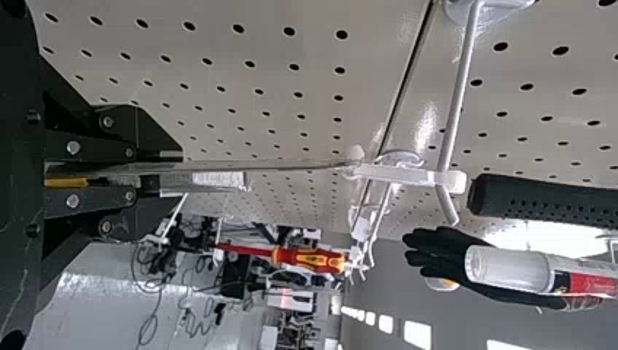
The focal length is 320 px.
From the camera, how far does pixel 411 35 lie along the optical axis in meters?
0.166

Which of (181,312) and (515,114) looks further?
(181,312)

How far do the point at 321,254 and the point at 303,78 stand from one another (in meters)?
0.281

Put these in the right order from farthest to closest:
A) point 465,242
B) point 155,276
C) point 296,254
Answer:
point 155,276, point 296,254, point 465,242

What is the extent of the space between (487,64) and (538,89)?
0.133 ft

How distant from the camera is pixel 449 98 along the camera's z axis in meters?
0.206

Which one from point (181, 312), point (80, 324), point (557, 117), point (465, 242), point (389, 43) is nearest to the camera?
point (389, 43)

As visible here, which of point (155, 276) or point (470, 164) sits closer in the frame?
point (470, 164)

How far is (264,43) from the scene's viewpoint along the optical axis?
185mm

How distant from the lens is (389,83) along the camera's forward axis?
7.97 inches

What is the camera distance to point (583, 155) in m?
0.244

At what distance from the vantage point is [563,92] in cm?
18.5

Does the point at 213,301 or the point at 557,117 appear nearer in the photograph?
the point at 557,117

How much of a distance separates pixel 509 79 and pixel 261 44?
0.147 m

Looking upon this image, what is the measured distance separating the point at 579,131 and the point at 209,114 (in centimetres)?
27.9

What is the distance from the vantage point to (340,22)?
0.165 m

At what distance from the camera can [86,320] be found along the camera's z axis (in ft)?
5.791

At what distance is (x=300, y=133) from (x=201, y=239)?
2206 mm

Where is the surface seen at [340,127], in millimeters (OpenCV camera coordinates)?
(25, -38, 260)

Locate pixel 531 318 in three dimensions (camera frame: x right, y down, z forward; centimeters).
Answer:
(148.4, 97.0, 208.8)

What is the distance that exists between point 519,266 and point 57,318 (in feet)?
6.830

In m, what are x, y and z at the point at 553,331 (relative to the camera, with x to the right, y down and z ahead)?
(1.492, 0.968, 1.912)

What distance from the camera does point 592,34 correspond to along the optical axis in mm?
148
